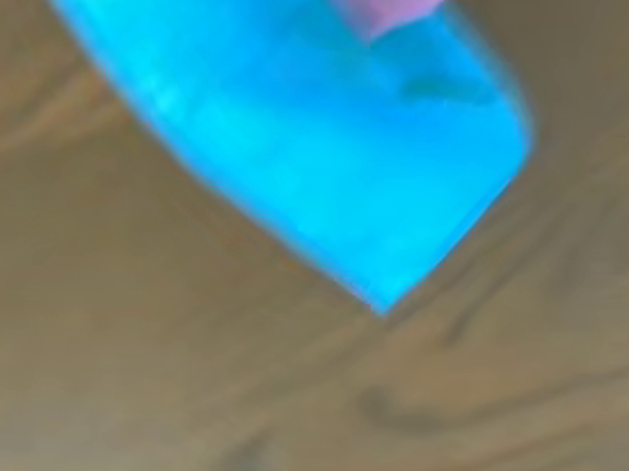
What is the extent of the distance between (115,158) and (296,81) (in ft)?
0.338

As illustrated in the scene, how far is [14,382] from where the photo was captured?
354 millimetres

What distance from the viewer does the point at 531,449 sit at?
1.227 feet

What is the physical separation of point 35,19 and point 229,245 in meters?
0.164

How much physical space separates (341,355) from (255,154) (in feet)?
0.369

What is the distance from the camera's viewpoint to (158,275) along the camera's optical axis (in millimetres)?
373

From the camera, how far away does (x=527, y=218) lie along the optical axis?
0.401 metres

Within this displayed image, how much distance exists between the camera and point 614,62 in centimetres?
42.6

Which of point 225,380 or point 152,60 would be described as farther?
point 152,60

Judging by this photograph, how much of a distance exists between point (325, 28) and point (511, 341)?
0.624ft

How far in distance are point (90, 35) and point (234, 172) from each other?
0.107 meters

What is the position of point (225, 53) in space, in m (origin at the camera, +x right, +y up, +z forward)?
(-0.047, 0.096, 0.390)

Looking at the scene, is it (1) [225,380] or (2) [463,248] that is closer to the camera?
(1) [225,380]

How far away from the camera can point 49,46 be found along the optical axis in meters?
0.393

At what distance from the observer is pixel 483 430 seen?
0.373 meters

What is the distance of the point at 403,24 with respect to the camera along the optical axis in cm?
39.7

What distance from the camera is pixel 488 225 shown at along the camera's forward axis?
39.7cm

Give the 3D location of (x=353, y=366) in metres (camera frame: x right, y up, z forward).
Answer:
(0.019, -0.066, 0.374)

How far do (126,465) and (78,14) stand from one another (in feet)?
0.763

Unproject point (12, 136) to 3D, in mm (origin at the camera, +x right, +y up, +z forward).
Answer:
(-157, 52, 381)
